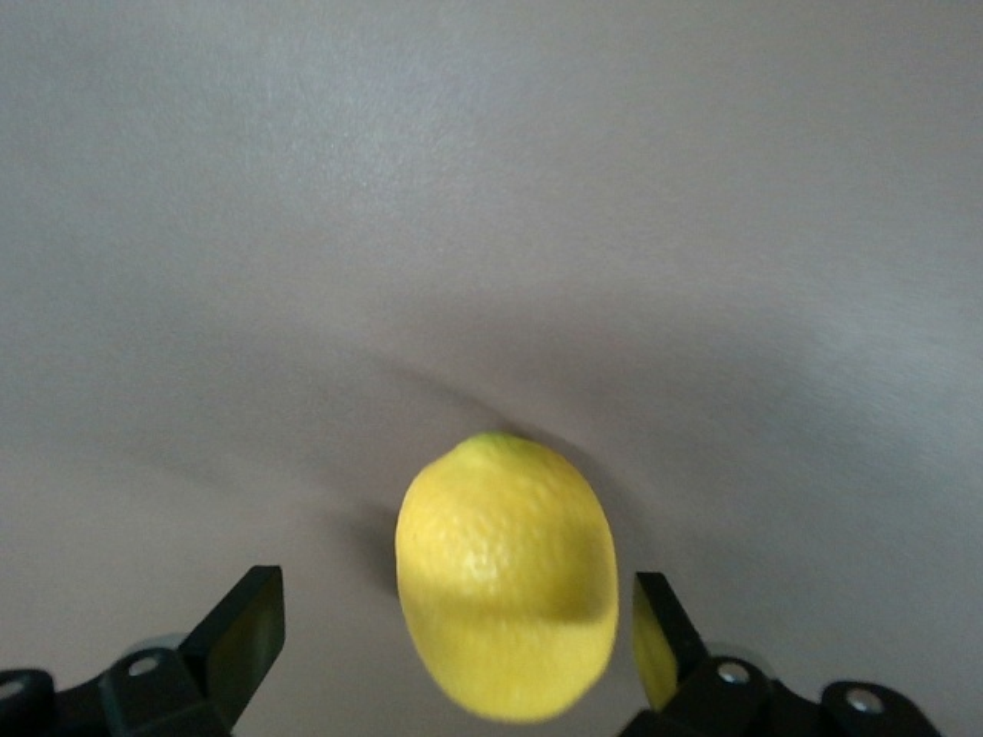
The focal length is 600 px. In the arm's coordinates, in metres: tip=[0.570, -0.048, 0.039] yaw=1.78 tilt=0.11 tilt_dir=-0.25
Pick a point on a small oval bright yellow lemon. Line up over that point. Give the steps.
Small oval bright yellow lemon: at (507, 570)
Spot straight below the gripper: (458, 600)
Error right in the image ≈ 0.014 m
Error up in the image ≈ 0.019 m
Image right, in the arm's axes = (cos(yaw), sin(yaw)) = (cos(1.78), sin(1.78)) = (-0.208, 0.978)
Image up, in the arm's axes = (-sin(yaw), cos(yaw)) = (-0.978, -0.208)
Move = error right × image right + error up × image up = 0.014 × (-0.208, 0.978) + 0.019 × (-0.978, -0.208) = (-0.021, 0.010) m
Target = tip + move = (0.570, -0.048) + (-0.021, 0.010) = (0.549, -0.038) m
Length of the move = √((-0.021)² + 0.010²) = 0.023 m
Lined up before the move (within 0.02 m)? 0.023 ≥ 0.02, so no
